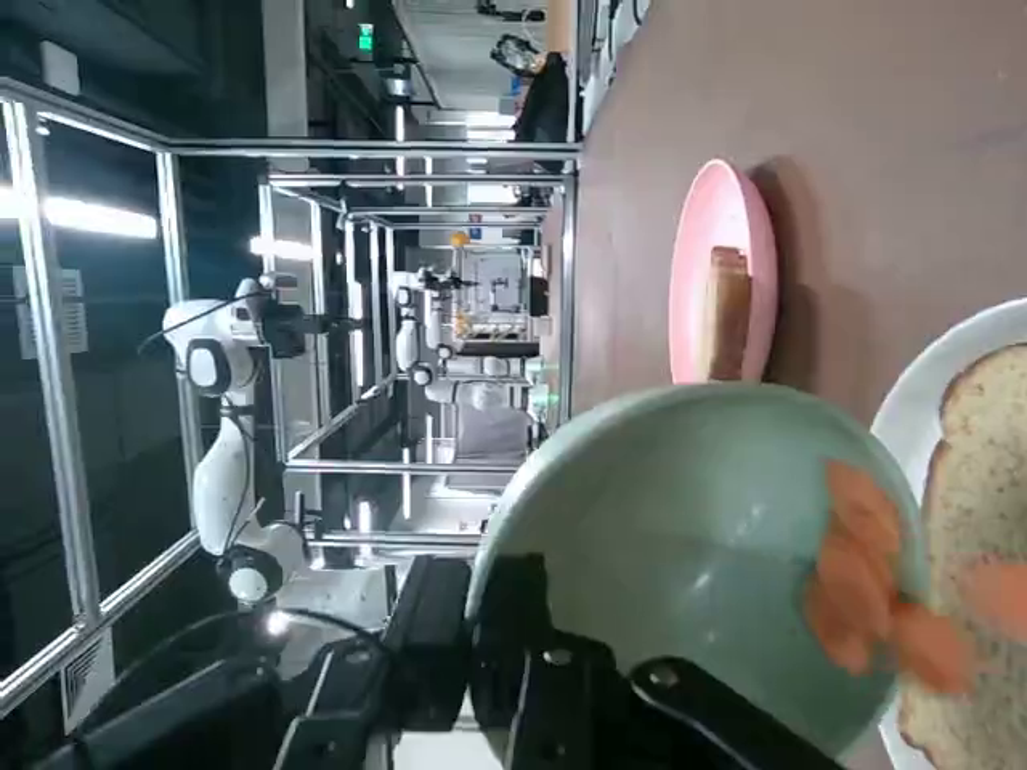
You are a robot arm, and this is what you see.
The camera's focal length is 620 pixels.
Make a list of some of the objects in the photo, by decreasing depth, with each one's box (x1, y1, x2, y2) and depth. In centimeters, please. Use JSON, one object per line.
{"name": "pink plate", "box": [669, 159, 777, 383], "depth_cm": 45.9}
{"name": "white plate", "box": [871, 298, 1027, 770], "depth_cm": 22.9}
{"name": "bread slice", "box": [899, 345, 1027, 770], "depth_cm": 18.6}
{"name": "orange carrot slice", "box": [817, 531, 891, 638], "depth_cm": 15.8}
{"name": "orange carrot slice", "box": [804, 581, 873, 675], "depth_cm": 15.6}
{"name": "orange carrot slice", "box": [826, 460, 902, 557], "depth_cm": 15.4}
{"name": "orange carrot slice", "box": [825, 518, 897, 597], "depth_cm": 15.1}

